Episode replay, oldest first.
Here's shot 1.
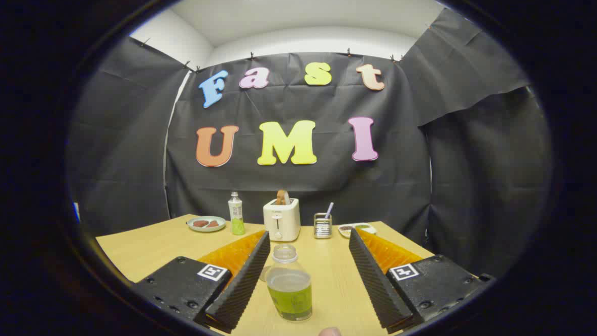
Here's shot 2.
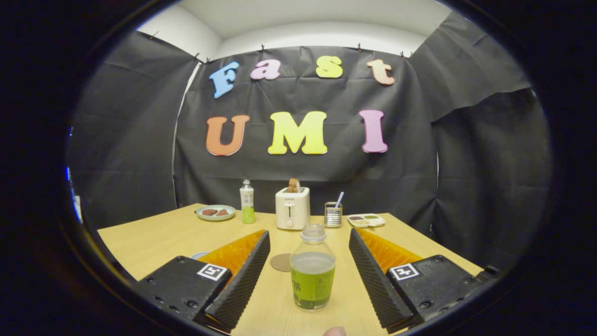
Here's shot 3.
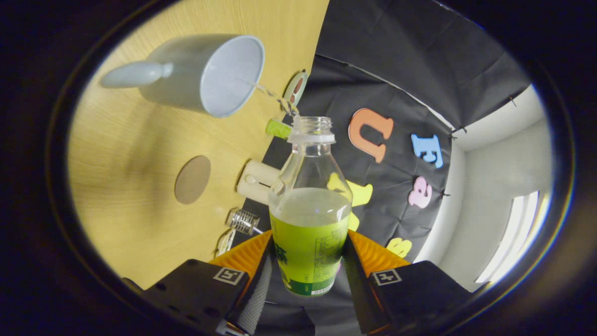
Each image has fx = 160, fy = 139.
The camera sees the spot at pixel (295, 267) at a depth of 0.106 m.
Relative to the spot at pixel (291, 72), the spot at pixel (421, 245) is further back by 0.351 m.
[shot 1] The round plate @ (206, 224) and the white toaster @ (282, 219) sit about 0.421 m from each other.
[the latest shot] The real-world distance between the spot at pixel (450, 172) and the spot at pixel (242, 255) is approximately 1.596 m.
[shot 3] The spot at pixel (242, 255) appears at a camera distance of 0.096 m.
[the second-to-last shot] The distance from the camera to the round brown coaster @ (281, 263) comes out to 0.351 m.
